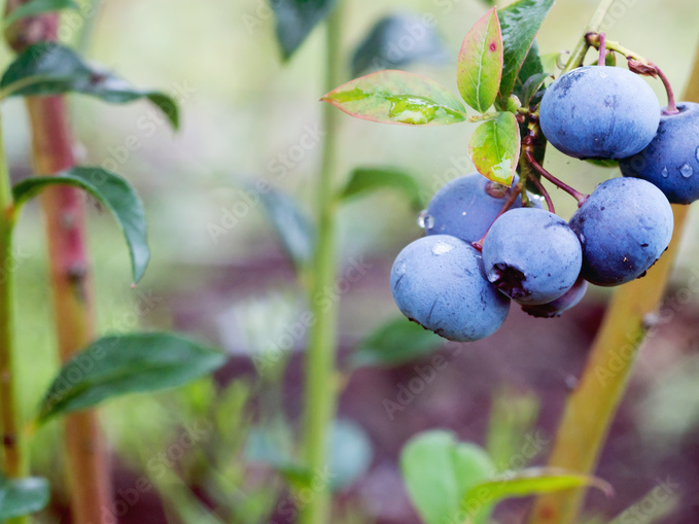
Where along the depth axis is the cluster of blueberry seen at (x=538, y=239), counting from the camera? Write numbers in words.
twelve centimetres
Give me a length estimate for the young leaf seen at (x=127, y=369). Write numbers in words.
three centimetres
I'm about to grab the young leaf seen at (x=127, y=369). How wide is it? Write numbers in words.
one centimetre
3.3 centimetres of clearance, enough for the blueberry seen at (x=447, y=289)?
yes
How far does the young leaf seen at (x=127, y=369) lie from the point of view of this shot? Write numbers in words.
eighteen centimetres
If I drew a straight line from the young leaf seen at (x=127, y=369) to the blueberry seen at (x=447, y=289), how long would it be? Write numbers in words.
eight centimetres
